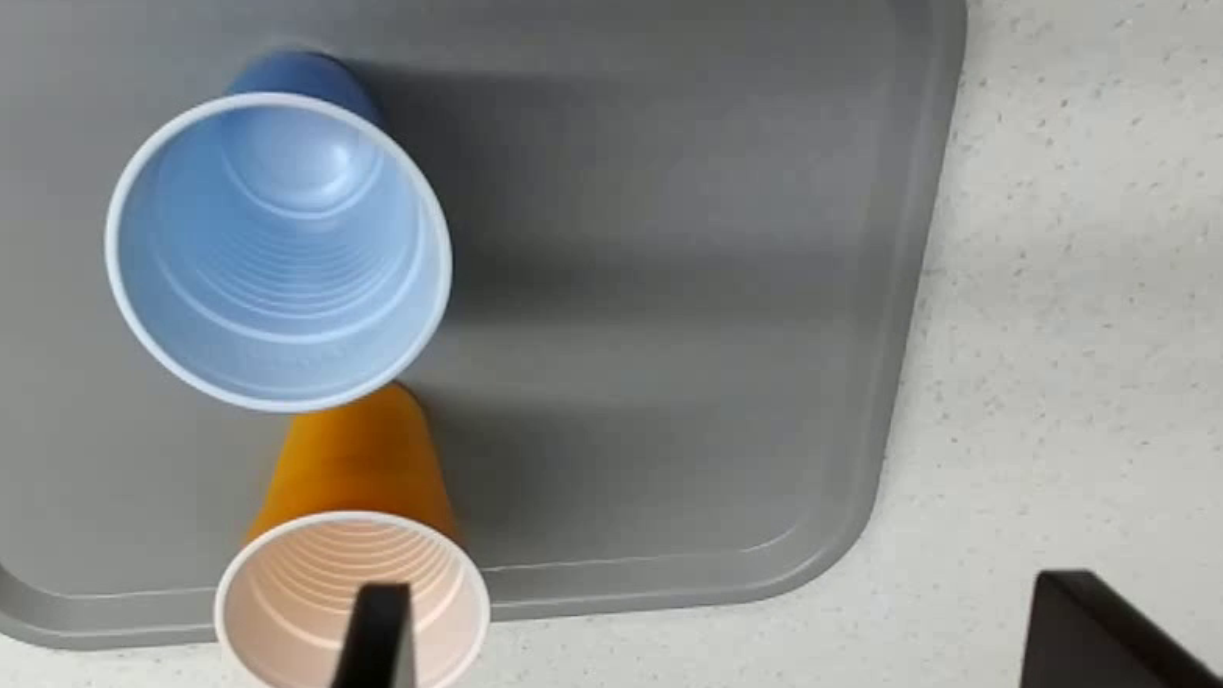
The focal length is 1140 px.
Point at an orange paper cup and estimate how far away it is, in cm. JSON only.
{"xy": [347, 512], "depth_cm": 36.2}
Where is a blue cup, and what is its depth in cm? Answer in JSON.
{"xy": [278, 228], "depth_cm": 40.7}
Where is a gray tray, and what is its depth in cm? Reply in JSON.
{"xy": [665, 106], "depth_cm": 41.5}
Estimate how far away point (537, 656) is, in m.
0.57
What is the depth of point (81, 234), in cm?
42.5
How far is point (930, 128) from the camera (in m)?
0.41
